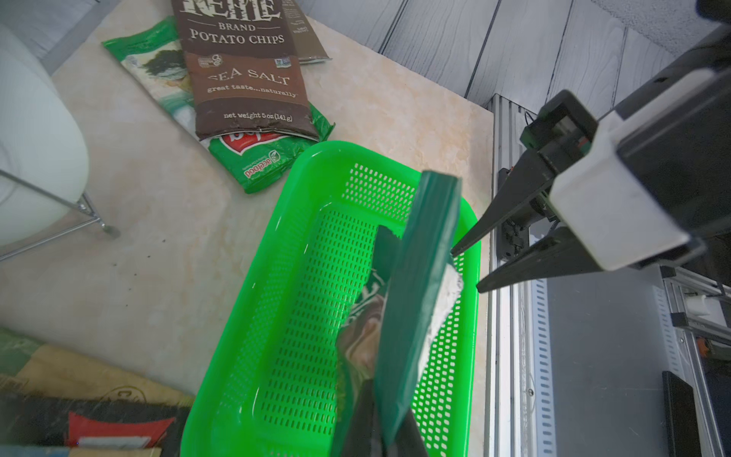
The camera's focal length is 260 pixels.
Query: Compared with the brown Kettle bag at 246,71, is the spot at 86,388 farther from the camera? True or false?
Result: false
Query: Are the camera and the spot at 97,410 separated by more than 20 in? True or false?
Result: false
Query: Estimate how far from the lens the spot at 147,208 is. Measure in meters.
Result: Estimated at 0.318 m.
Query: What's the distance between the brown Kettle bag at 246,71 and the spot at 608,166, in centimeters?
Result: Straight line: 45.7 cm.
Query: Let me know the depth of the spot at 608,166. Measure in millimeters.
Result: That's 71 mm.
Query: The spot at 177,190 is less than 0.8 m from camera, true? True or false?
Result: true
